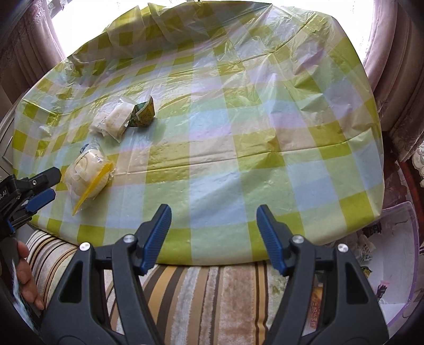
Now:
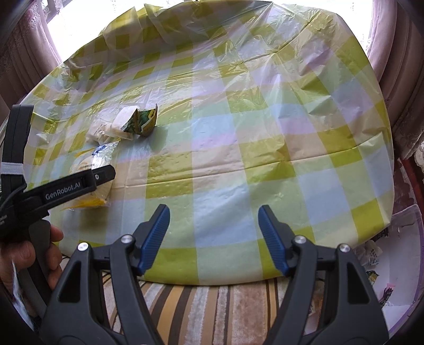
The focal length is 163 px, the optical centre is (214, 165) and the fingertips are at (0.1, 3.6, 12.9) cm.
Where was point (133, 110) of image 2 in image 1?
[136, 104]
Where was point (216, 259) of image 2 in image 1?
[208, 239]
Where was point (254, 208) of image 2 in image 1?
[245, 193]
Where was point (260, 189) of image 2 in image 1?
[251, 175]
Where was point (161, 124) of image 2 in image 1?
[162, 117]
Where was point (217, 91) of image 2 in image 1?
[215, 88]
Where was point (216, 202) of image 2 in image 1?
[210, 187]
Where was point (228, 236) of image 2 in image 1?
[220, 218]
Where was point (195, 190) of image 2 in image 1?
[191, 176]
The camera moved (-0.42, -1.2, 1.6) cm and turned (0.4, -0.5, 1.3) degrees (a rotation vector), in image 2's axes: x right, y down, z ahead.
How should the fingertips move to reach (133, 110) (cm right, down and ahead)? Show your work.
In image 1: (136, 104)
Lens distortion: too large to triangulate
Estimated depth ~ 23.4 cm
Right of the camera ~ -13.2 cm
Down from the camera ~ -9.0 cm
Offset = (right, down, depth) - fingertips = (-13.2, -9.0, 23.4) - (0.1, 3.6, 12.9) = (-13.3, -12.6, 10.5) cm
Would the fingertips close on that exact spot? no
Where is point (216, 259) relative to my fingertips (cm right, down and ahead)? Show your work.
In image 1: (208, 239)
Lens distortion: too large to triangulate
Estimated depth ~ 13.0 cm
Right of the camera ~ 0.2 cm
Down from the camera ~ 8.5 cm
Offset = (right, down, depth) - fingertips = (0.2, 8.5, 13.0) - (0.1, 3.6, 12.9) = (0.1, 4.9, 0.1) cm
Would the fingertips close on that exact spot? no
